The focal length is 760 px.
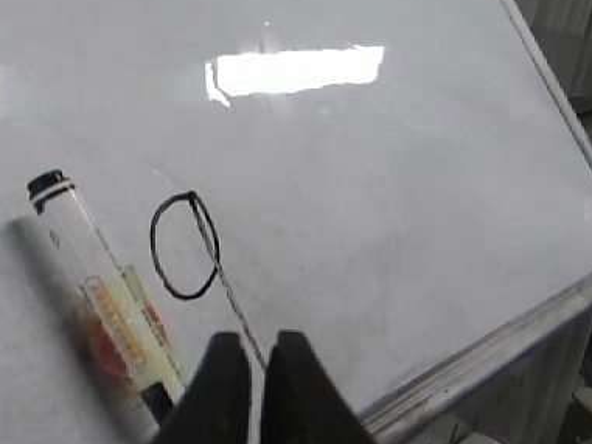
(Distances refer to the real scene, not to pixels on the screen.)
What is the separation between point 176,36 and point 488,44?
333 millimetres

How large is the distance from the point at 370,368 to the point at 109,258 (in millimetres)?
160

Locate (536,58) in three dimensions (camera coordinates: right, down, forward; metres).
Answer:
(0.209, -0.143, 0.672)

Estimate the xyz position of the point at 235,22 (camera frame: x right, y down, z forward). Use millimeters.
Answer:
(-32, -106, 399)

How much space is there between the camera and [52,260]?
0.276m

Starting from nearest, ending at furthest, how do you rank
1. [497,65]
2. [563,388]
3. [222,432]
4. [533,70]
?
[222,432], [497,65], [533,70], [563,388]

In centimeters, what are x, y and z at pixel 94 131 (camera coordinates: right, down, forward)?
(-8.3, -3.7, 30.9)

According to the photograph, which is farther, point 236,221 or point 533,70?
point 533,70

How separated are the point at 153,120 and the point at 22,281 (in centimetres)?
10.0

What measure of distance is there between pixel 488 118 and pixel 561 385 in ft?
1.138

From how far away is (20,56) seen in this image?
0.971 ft

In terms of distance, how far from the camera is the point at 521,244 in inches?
20.81

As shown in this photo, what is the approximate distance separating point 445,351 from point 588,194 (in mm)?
281

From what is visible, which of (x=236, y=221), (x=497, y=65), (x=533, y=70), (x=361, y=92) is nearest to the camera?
(x=236, y=221)

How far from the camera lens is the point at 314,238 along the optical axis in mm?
381

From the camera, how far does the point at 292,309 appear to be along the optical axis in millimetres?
352

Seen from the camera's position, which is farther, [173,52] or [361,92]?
[361,92]

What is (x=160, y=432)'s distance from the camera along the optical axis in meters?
0.085

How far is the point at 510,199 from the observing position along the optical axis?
54.2cm

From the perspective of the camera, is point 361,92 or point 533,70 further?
point 533,70

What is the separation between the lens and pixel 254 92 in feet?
1.277

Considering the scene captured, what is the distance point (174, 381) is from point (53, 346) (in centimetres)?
4.5

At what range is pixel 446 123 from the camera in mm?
521
